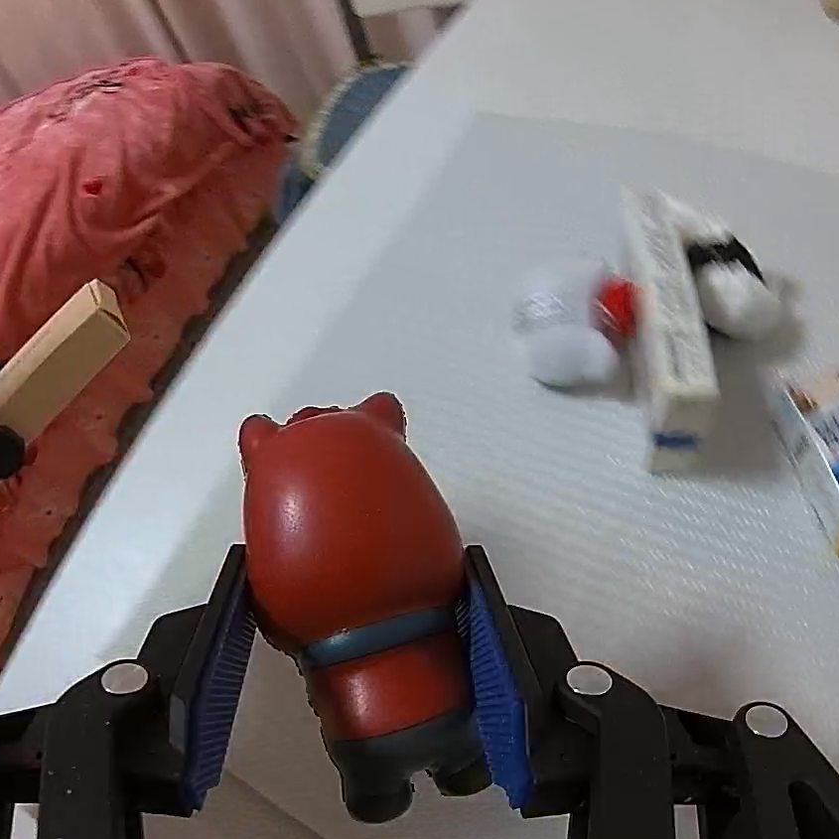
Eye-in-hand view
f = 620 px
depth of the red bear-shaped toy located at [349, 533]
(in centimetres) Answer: 10.4 centimetres
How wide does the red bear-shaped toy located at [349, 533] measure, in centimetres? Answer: 3.8 centimetres
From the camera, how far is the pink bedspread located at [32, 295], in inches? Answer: 39.3 inches
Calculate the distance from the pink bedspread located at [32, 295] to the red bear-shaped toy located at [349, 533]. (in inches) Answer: 42.7 inches
